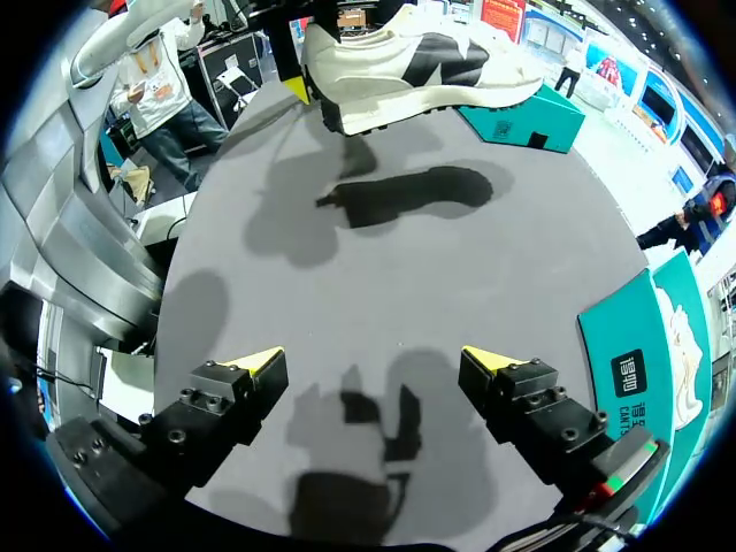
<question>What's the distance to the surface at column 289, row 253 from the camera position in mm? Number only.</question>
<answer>312</answer>
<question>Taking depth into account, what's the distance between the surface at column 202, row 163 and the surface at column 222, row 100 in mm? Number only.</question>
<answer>553</answer>
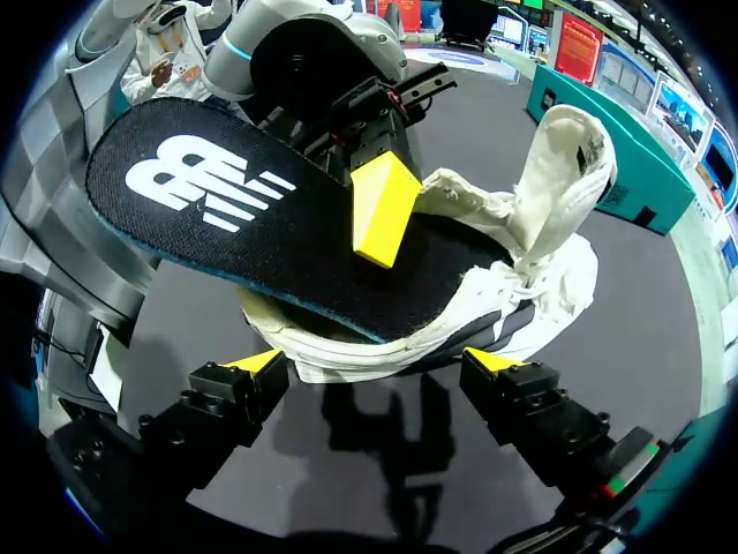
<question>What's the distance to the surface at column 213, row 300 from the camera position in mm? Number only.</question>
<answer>215</answer>
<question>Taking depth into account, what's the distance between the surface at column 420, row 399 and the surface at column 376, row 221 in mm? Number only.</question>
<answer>143</answer>
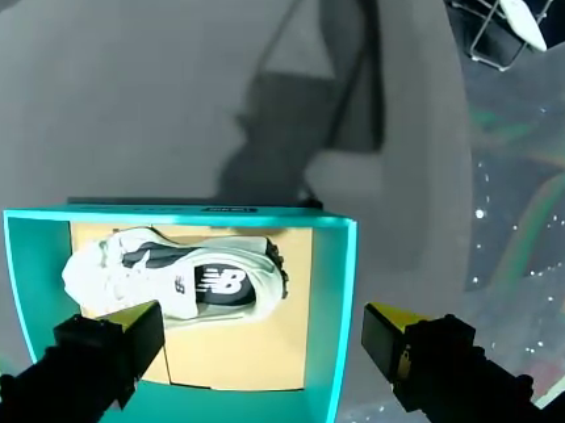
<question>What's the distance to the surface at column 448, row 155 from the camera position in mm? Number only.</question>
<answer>385</answer>
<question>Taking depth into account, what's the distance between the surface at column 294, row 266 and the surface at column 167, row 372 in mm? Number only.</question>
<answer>262</answer>
